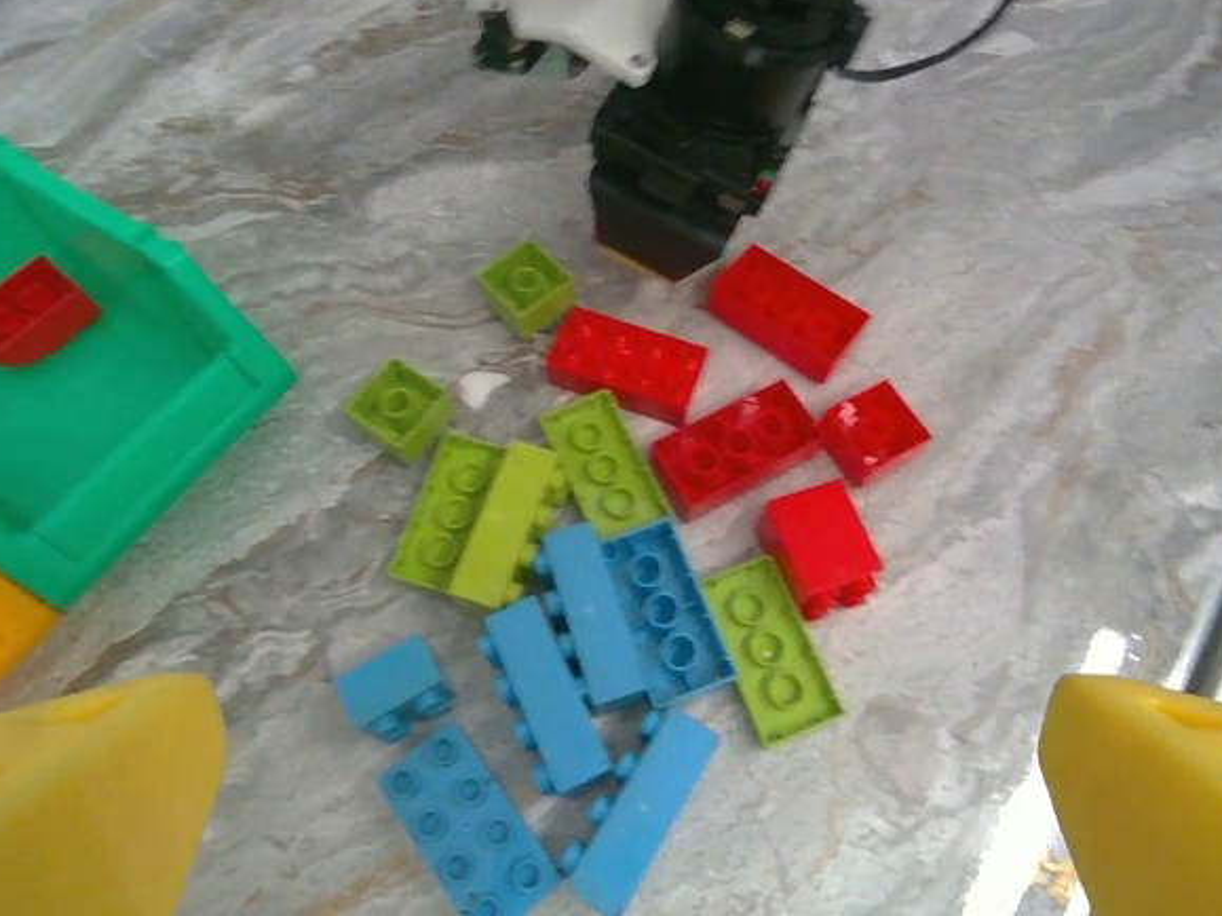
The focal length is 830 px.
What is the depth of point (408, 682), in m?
0.28
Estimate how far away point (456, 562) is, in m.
0.32
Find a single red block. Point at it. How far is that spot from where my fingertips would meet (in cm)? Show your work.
Where the fingertips would meet: pixel (629, 722), depth ≈ 9.3 cm
Single red block: pixel (24, 309), depth ≈ 36.1 cm
Ahead = object depth - fingertip depth = 36.1 - 9.3 = 26.8 cm
Right of the fingertips ≈ -26.3 cm
Down from the fingertips ≈ -8.0 cm
Straight-line distance = √(ahead² + right² + down²) = √(26.8² + (-26.3)² + (-8.0)²) = 38.4 cm
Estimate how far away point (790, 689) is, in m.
0.30
